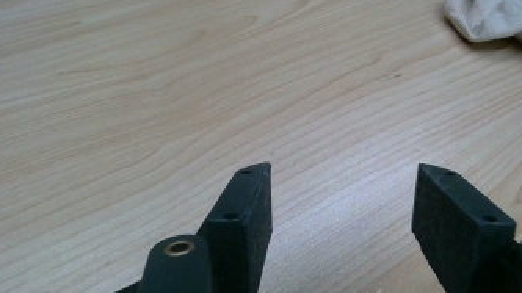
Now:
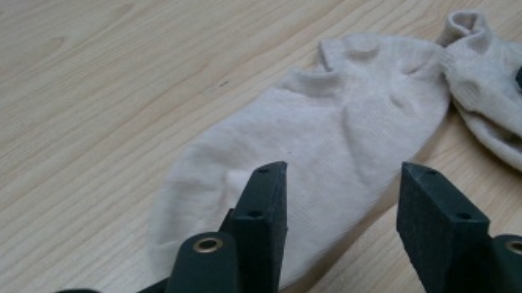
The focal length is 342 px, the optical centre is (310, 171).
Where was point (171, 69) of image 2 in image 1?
[350, 56]
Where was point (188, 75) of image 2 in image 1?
[366, 64]
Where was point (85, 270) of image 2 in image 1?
[304, 193]
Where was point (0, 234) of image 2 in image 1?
[232, 154]
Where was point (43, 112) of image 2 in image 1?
[248, 70]
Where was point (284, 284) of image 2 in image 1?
hidden
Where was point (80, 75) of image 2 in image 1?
[274, 48]
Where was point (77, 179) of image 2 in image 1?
[286, 125]
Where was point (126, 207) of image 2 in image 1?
[330, 154]
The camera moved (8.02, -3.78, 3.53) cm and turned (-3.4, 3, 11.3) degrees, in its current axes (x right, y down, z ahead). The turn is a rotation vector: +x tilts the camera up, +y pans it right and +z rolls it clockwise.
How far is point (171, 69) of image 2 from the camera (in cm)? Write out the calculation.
Match in image 1: (350, 56)
Lens distortion: small
Corrected for the turn = (350, 56) rotated by (3.4, -3, -11.3) degrees = (307, 29)
Parallax in x = 307 - 171 = 136 px
Pixels from centre = 307 - 310 = -3 px
Depth = (focal length * move right - pixels from centre * move ahead) / parallax = (342 * 8.02 - (-3) * 3.53) / 136 = (2742.84 - (-10.59)) / 136 = 2753.43 / 136 = 20.2 cm
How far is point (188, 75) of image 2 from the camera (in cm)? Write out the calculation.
Match in image 1: (366, 64)
Lens distortion: small
Corrected for the turn = (366, 64) rotated by (3.4, -3, -11.3) degrees = (325, 35)
Parallax in x = 325 - 188 = 137 px
Pixels from centre = 325 - 310 = 15 px
Depth = (focal length * move right - pixels from centre * move ahead) / parallax = (342 * 8.02 - 15 * 3.53) / 137 = (2742.84 - 52.95) / 137 = 2689.89 / 137 = 19.6 cm
